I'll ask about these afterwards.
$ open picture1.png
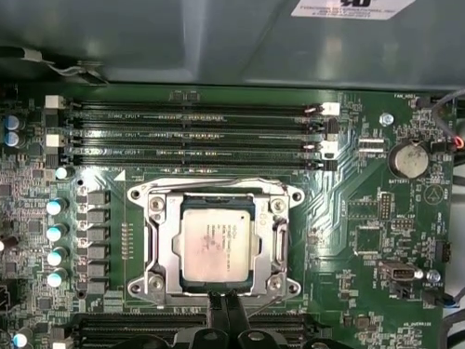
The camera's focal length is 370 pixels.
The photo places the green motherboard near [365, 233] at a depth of 23.1 cm.
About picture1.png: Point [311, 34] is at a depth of 13.3 cm.
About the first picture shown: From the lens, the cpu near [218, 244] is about 21.3 cm away.
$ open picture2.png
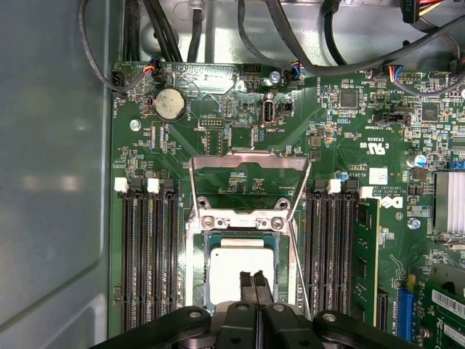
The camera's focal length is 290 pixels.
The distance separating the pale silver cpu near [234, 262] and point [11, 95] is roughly 14.9 cm.
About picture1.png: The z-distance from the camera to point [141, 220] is 21.5 cm.
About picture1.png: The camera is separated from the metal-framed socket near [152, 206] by 20.9 cm.
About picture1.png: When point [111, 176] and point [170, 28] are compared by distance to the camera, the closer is point [170, 28].
